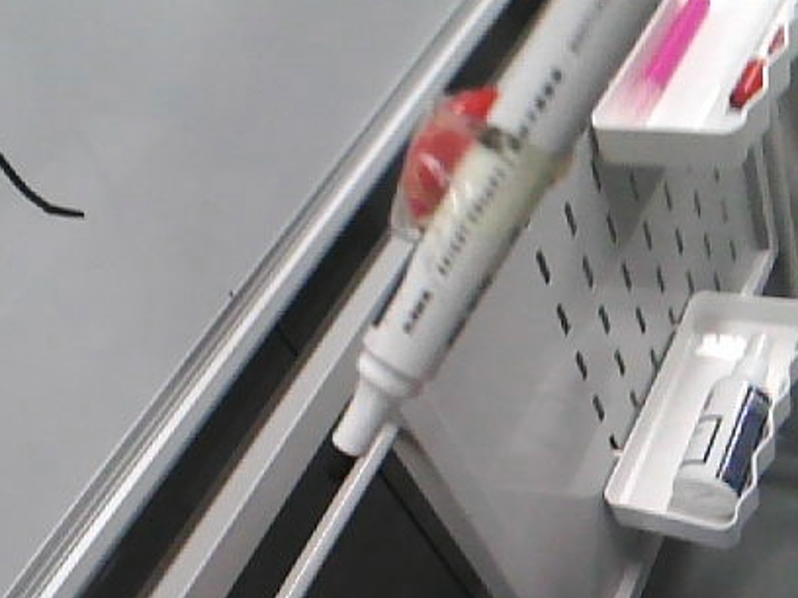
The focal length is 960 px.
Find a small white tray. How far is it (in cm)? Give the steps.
Location: (718, 327)
Endpoints: (652, 391), (774, 434)
Size in the image = √((774 - 652)² + (434 - 391)²) = 129 px
Physical size ≈ 8.6 cm
Distance = focal length · physical size / size in the image = 960 · 8.6 / 129 = 64.0 cm
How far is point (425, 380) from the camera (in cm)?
16.5
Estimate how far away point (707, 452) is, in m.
0.613
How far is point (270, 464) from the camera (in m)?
0.352
